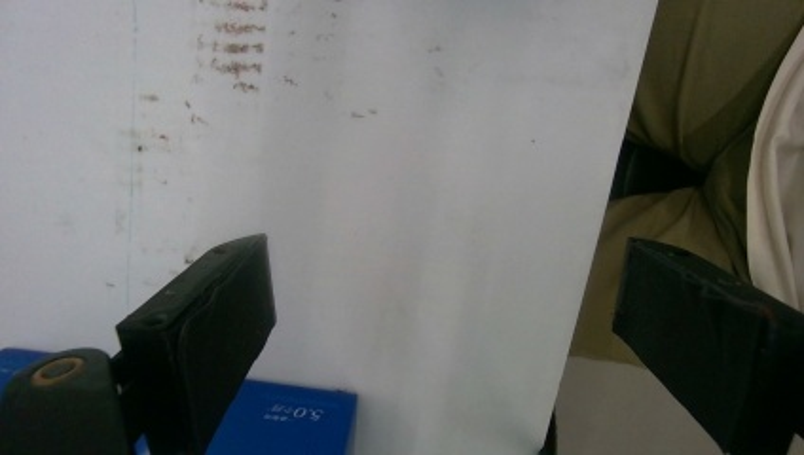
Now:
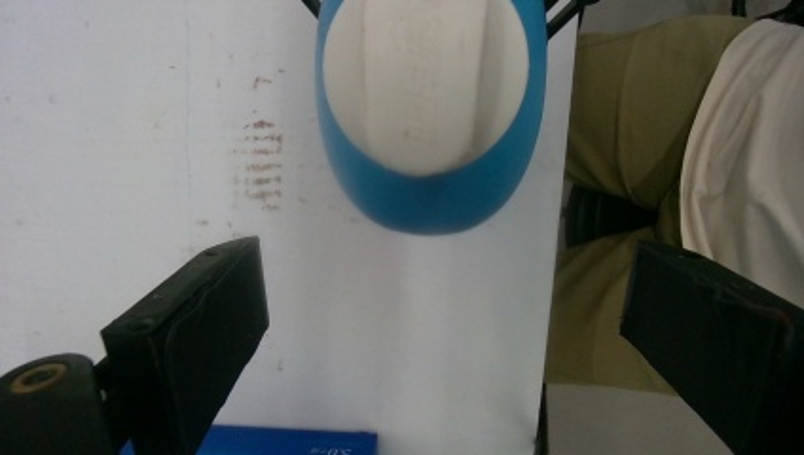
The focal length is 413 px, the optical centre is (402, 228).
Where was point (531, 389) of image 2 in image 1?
[556, 356]
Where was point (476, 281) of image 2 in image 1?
[506, 215]
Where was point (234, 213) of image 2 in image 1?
[195, 91]
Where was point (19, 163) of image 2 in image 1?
out of view
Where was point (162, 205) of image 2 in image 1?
[95, 70]
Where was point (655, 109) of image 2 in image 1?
[739, 33]
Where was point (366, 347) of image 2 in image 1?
[356, 287]
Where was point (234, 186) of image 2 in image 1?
[198, 54]
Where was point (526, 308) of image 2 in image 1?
[563, 255]
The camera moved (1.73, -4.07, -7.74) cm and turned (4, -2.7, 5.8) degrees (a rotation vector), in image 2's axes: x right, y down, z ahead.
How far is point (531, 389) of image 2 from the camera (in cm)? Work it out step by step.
Same point in image 1: (556, 356)
Lens distortion: small
Without the rotation = (556, 356) rotated by (-4, 2.7, -5.8) degrees = (597, 373)
Shift in x = 597 − 531 = 66 px
Pixels from centre = 597 − 402 = 195 px
Depth = (focal length × move right − pixels from centre × move ahead) ÷ shift = (413 × 1.73 − 195 × (-7.74)) ÷ 66 = (714.49 − (-1509.3)) ÷ 66 = 2223.79 ÷ 66 = 33.7 cm
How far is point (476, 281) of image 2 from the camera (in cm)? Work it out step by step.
Same point in image 1: (506, 215)
Lens distortion: small
Without the rotation = (506, 215) rotated by (-4, 2.7, -5.8) degrees = (526, 232)
Shift in x = 526 − 476 = 50 px
Pixels from centre = 526 − 402 = 124 px
Depth = (focal length × move right − pixels from centre × move ahead) ÷ shift = (413 × 1.73 − 124 × (-7.74)) ÷ 50 = (714.49 − (-959.76)) ÷ 50 = 1674.25 ÷ 50 = 33.5 cm
